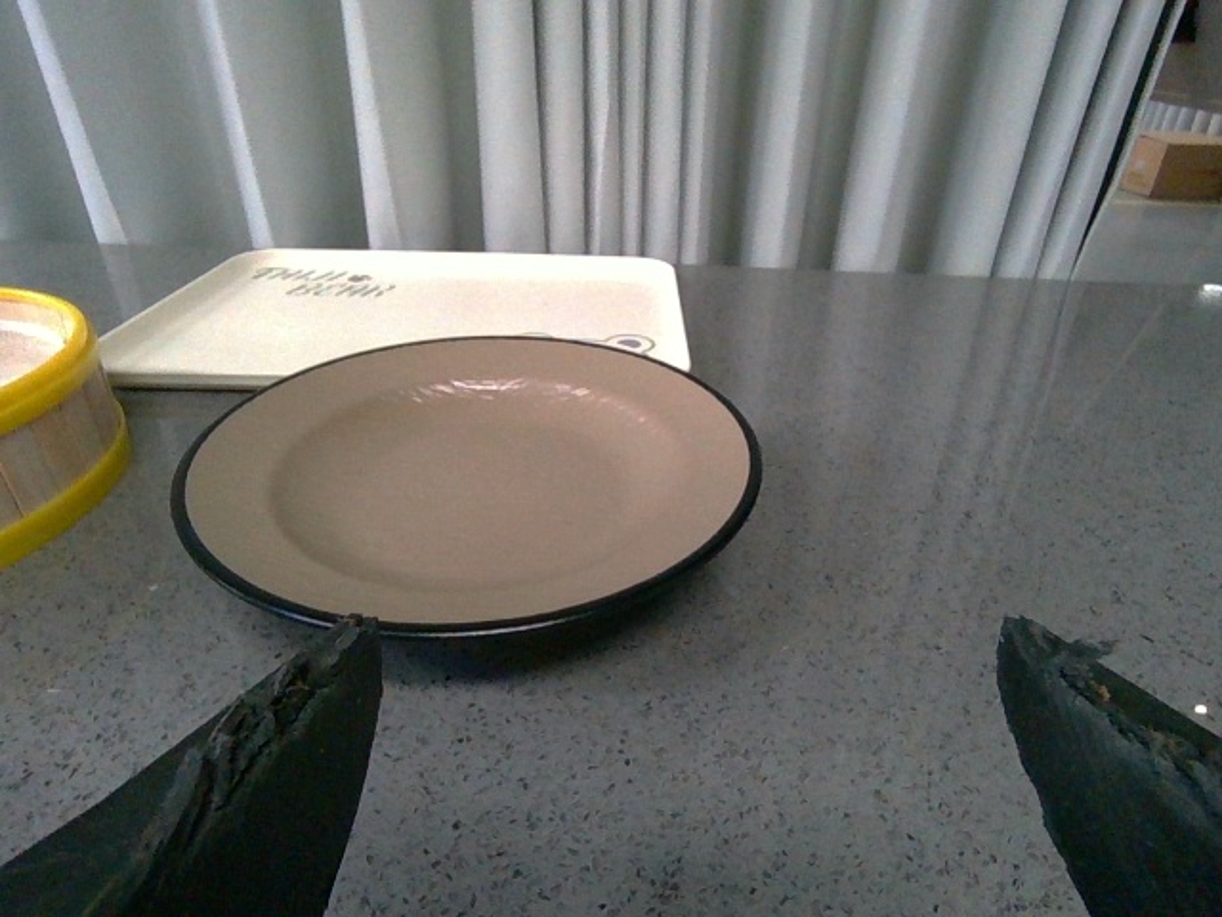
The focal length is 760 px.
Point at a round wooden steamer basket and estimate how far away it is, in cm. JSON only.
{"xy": [65, 447], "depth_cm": 33.2}
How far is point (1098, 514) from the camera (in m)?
0.36
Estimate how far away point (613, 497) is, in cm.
32.5
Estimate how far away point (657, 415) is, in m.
0.35
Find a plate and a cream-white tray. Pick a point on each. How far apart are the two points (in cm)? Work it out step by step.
Plate: pixel (464, 486), depth ≈ 33.8 cm
Cream-white tray: pixel (273, 314), depth ≈ 58.7 cm
Difference across the image ≈ 23.5 cm
Depth difference = 58.7 - 33.8 = 24.9 cm
Total distance = sqrt(difference across the image^2 + depth difference^2) = sqrt(23.5^2 + 24.9^2) = 34.2 cm
